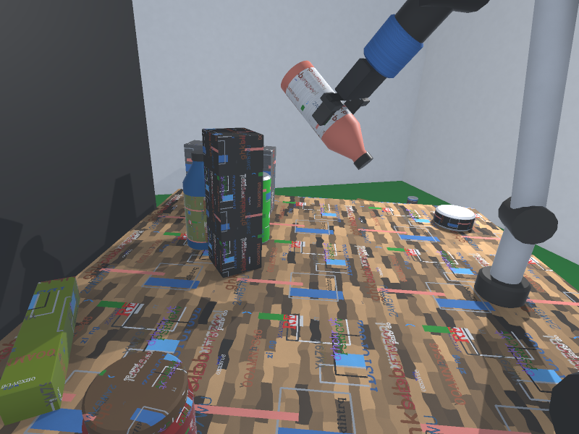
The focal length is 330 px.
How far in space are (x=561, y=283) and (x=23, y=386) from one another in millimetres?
751

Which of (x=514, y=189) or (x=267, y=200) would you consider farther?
(x=267, y=200)

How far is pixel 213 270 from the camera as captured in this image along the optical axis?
1.799 feet

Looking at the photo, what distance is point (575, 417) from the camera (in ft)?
0.60

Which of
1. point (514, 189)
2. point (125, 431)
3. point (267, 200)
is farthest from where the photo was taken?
point (267, 200)

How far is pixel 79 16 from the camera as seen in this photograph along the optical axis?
58.8 cm

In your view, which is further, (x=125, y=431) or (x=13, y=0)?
(x=13, y=0)

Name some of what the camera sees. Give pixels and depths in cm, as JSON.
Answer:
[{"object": "can", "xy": [454, 218], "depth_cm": 73.1}, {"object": "box", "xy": [234, 198], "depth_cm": 48.6}, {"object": "bottle", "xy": [339, 124], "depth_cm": 51.5}]

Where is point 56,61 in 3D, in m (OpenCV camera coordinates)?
(-0.383, -0.256, 0.543)

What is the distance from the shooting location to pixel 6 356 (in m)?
0.37

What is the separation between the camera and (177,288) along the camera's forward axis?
1.629 feet

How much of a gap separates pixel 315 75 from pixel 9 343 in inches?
21.53

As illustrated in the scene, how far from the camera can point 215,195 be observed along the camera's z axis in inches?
19.33

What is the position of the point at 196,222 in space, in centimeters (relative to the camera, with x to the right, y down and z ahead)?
(-16.5, 1.0, 58.6)

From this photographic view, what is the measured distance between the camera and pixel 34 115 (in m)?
0.51

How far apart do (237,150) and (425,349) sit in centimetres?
35.8

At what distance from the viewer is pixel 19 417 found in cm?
30.0

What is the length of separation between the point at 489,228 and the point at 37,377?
2.778ft
